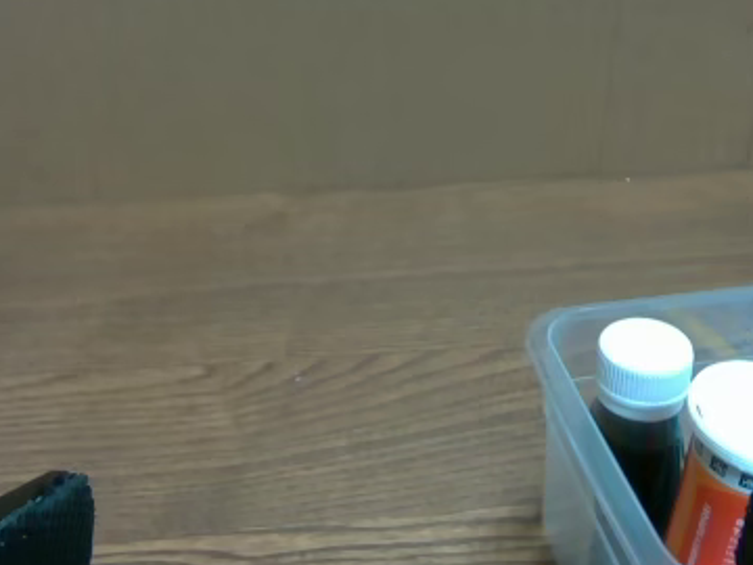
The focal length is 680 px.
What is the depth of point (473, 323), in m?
0.430
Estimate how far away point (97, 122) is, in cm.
56.7
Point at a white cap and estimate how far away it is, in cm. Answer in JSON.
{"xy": [647, 356], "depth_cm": 21.3}
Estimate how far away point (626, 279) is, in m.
0.473
